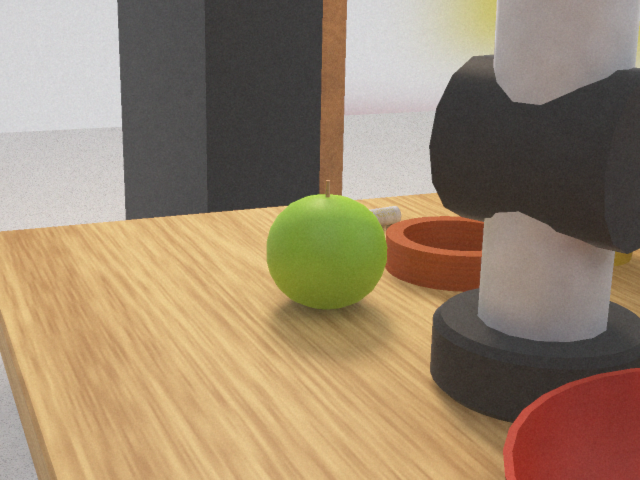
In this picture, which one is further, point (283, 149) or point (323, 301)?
point (283, 149)

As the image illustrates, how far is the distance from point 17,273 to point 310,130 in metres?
0.97

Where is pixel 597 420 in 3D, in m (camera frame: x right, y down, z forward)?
(0.106, 0.069, 0.369)

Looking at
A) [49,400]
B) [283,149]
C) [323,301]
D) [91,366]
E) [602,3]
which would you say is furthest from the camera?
[283,149]

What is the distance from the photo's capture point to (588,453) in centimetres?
36.3

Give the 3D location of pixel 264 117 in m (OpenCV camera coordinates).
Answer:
(-0.088, -0.195, 1.538)

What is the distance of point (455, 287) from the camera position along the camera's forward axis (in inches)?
24.49

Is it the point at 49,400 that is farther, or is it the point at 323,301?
the point at 323,301

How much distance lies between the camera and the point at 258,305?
59.1 centimetres

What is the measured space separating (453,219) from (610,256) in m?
0.25

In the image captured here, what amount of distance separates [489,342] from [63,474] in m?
0.20

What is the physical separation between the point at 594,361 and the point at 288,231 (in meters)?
0.20

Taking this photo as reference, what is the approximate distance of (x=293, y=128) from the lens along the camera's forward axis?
5.130 feet

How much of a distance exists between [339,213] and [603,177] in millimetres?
192

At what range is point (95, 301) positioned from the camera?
23.31 inches

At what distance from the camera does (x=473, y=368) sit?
449 mm

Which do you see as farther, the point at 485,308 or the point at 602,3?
the point at 485,308

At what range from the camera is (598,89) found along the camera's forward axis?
412 millimetres

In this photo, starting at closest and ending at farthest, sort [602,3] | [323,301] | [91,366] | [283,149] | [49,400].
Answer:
[602,3] → [49,400] → [91,366] → [323,301] → [283,149]

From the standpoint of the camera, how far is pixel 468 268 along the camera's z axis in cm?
61.8

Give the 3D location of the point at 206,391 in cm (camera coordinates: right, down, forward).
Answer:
(-5.6, 7.4, 47.3)

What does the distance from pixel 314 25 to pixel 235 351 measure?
3.565ft

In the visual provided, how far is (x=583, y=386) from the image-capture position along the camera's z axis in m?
0.37
